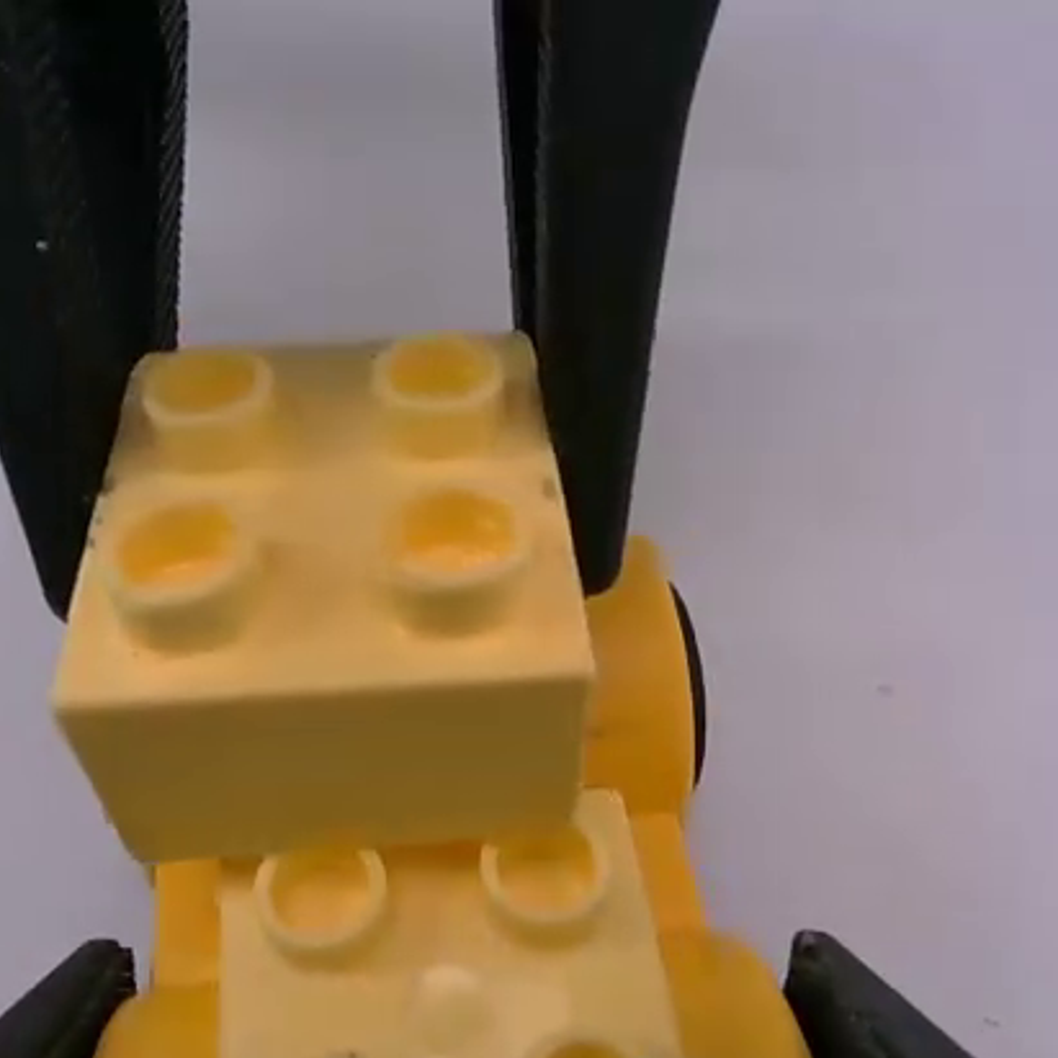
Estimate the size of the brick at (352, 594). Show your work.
Actual size ≈ 3.4 cm
Opposite edges: (69, 612), (578, 580)
Apparent size = √((578 - 69)² + (612 - 580)²) = 510 px
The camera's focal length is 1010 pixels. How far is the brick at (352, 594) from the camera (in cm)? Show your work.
Depth = focal length · actual size / apparent size = 1010 · 3.4 / 510 = 6.7 cm
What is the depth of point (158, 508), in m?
0.070
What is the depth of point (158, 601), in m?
0.064
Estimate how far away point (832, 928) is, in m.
0.114
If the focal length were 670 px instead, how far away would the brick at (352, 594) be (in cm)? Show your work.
Depth = focal length · actual size / apparent size = 670 · 3.4 / 510 = 4.5 cm
